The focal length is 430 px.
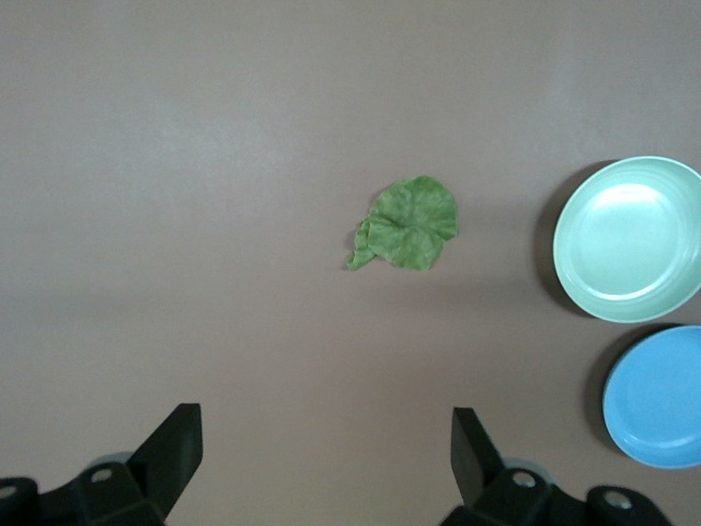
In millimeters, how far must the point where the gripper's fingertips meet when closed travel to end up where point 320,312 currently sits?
380

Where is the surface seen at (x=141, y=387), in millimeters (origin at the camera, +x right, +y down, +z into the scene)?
(-283, 160, 562)

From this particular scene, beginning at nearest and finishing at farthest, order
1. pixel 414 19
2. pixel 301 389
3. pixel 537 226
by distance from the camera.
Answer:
pixel 414 19
pixel 537 226
pixel 301 389

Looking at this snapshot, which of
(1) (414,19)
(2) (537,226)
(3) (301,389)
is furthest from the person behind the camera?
(3) (301,389)

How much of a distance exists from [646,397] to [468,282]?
288 millimetres

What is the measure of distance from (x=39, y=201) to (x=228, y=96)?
267 mm

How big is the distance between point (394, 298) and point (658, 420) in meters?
0.392

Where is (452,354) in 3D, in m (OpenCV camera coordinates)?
(0.129, 0.113, 0.553)

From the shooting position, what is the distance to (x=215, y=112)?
0.497 meters

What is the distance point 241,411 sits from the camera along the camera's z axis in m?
0.569

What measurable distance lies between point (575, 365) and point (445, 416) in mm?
184

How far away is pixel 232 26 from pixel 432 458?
599 millimetres

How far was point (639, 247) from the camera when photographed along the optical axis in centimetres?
51.8

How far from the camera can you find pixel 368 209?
0.520 m

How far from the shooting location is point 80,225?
0.522 meters

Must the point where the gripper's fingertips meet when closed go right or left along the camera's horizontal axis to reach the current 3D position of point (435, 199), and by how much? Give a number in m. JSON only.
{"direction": "right", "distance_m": 0.107}

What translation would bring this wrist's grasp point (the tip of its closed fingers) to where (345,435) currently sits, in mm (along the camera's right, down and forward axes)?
(-1, 166, 410)

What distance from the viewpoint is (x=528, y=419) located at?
1.870ft

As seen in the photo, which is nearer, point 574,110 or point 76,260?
point 574,110

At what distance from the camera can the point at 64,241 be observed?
0.526 metres

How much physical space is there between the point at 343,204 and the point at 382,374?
22.7 centimetres

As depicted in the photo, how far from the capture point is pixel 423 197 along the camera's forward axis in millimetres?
505

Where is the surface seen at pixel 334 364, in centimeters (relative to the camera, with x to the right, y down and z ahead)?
(-2.5, 12.6, 55.6)

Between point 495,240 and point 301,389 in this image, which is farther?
point 301,389

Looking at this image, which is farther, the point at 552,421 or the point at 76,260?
the point at 552,421

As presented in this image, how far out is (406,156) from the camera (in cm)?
50.8

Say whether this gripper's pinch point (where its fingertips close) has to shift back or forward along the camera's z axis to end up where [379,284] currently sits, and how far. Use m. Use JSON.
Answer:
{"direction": "forward", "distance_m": 0.373}
